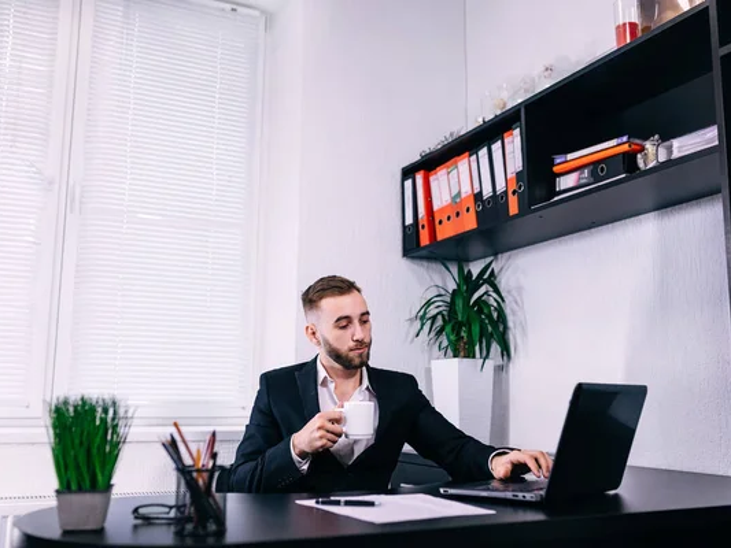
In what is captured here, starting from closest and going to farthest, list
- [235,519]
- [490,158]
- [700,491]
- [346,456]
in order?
[235,519] < [700,491] < [346,456] < [490,158]

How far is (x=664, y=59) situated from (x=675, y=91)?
203 mm

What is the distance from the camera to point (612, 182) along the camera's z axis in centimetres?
207

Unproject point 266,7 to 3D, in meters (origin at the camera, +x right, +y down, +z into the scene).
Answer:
(-0.45, -1.22, 3.37)

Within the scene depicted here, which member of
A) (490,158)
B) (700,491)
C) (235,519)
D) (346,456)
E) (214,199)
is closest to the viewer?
(235,519)

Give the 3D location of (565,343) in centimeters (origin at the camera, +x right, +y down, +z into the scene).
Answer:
(70, 24, 260)

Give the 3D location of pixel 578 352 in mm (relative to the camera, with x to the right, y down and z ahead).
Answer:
(730, 271, 2540)

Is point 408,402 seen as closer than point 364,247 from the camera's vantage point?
Yes

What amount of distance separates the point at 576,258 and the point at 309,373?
1.08 meters

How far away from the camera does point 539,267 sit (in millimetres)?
2756

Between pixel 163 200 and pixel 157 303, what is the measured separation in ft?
1.43

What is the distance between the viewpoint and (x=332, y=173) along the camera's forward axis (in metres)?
3.05

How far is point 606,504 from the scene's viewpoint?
132 centimetres

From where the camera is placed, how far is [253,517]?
117 centimetres

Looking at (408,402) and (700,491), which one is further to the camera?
(408,402)

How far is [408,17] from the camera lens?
3311mm

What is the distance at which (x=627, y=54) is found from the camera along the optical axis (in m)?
2.01

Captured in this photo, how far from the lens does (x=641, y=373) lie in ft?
7.53

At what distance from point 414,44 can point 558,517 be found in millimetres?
2554

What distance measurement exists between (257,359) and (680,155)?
6.29ft

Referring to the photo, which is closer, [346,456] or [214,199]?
[346,456]

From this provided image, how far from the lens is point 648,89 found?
2241 millimetres

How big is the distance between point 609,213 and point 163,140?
186 centimetres
